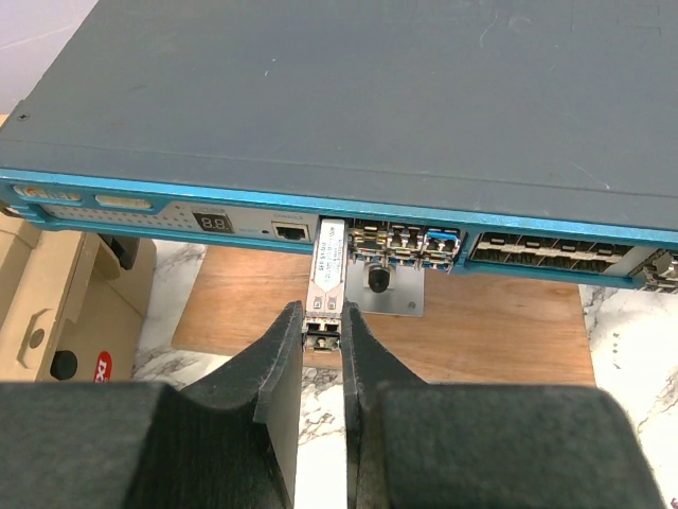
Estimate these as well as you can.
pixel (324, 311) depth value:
14.5 centimetres
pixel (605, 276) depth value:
18.3 centimetres
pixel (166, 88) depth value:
19.7 centimetres
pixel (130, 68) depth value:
20.5 centimetres
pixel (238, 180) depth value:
16.7 centimetres
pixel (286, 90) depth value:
19.3 centimetres
